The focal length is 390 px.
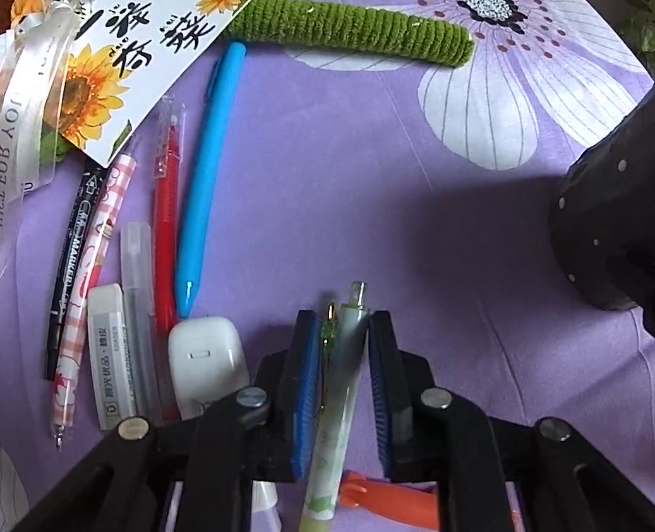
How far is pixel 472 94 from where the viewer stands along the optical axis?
165 millimetres

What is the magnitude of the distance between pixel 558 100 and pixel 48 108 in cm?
24.7

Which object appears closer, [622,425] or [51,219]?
[622,425]

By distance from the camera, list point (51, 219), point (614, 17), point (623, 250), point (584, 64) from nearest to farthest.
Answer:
1. point (623, 250)
2. point (51, 219)
3. point (584, 64)
4. point (614, 17)

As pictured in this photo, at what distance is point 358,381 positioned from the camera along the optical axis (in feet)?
0.397

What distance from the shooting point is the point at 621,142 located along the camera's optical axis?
0.301 ft

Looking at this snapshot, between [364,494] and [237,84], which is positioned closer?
[364,494]

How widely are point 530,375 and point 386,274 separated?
0.068 meters

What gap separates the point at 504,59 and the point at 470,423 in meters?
0.190

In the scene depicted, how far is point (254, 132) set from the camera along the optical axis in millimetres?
159

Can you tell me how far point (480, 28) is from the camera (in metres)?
0.180

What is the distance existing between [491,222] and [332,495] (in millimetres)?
118

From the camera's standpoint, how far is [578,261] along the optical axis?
126mm

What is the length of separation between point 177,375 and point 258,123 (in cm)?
10.9

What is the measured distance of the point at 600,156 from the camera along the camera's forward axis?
106 mm

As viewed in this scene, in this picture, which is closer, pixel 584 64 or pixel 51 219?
pixel 51 219

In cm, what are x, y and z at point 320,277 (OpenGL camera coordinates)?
(-0.3, -0.4, -14.1)

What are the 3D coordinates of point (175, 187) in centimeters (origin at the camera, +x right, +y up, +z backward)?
(-6.2, 3.0, -14.6)

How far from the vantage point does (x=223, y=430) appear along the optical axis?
7.0 cm

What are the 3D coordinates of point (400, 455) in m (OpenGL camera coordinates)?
(0.013, -0.037, -0.067)

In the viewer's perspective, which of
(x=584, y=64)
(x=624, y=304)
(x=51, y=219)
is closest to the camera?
(x=624, y=304)

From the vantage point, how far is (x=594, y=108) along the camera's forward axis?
0.165 metres

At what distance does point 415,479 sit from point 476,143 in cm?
14.1
